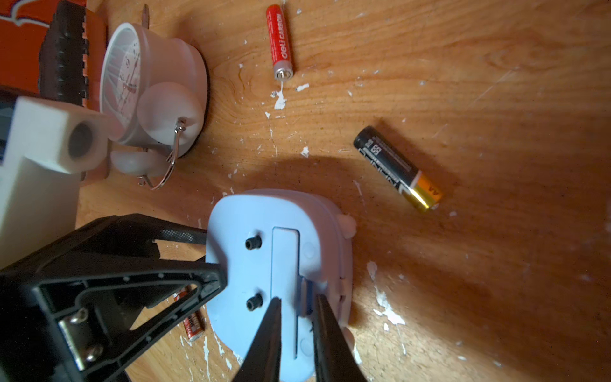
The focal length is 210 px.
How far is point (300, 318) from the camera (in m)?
0.101
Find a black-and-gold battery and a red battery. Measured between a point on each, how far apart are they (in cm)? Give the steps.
Black-and-gold battery: pixel (402, 174), depth ≈ 10.2 cm
Red battery: pixel (277, 23), depth ≈ 14.9 cm
Offset in the image plane ≈ 12.0 cm
Depth offset = 14.9 - 10.2 = 4.7 cm
Total distance = √(offset in the image plane² + depth offset²) = √(12.0² + 4.7²) = 12.9 cm
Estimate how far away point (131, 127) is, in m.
0.180
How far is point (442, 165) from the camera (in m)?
0.105
